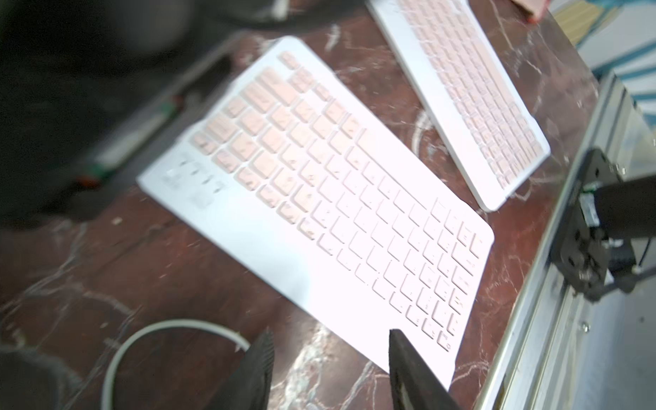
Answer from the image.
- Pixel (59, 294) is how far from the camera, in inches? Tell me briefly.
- Approximately 4.6 inches.
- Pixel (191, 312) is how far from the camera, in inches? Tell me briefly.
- Approximately 5.2 inches.
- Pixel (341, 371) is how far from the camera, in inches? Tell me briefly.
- Approximately 6.1 inches.
